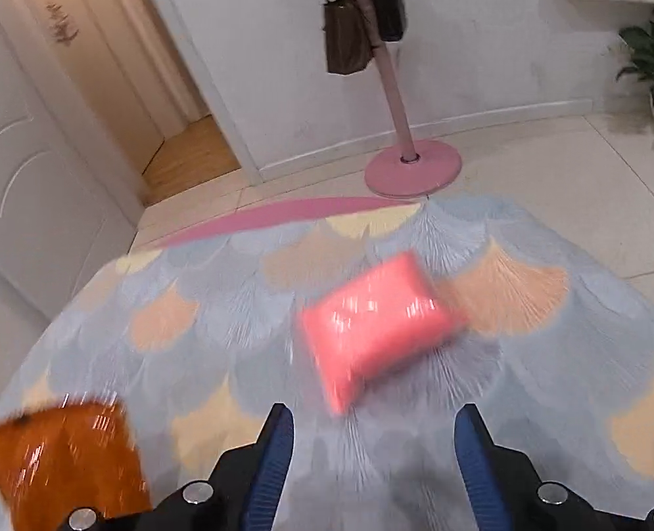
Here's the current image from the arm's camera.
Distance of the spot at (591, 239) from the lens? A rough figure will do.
102 cm or so.
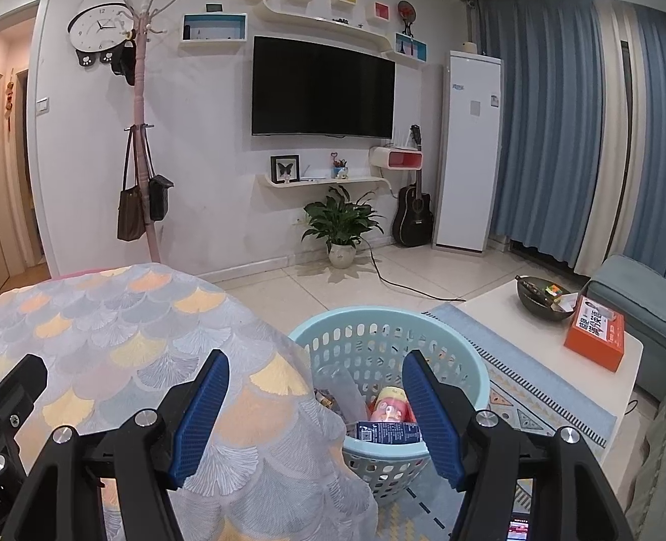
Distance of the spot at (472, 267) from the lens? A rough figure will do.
228 cm or so.
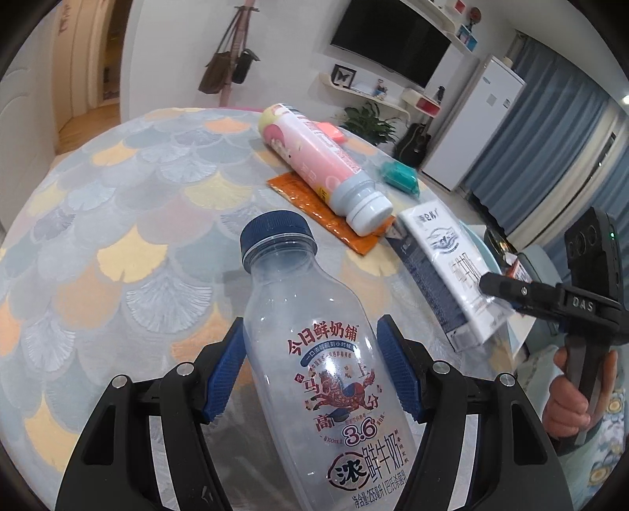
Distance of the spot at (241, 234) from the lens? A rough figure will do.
12 cm or so.
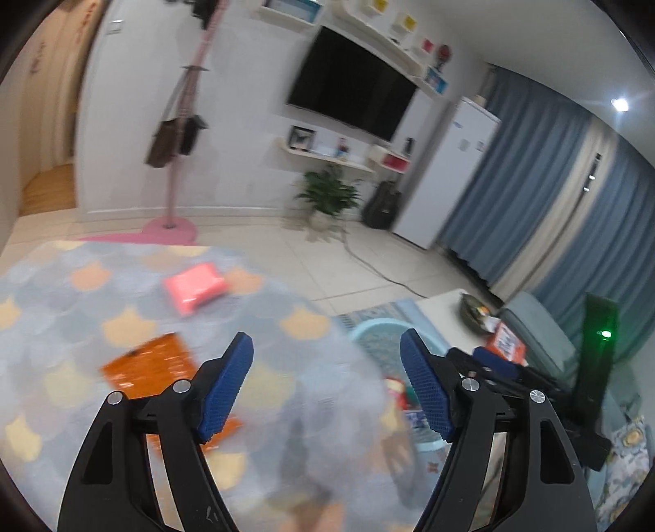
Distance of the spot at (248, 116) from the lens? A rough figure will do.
134 cm or so.
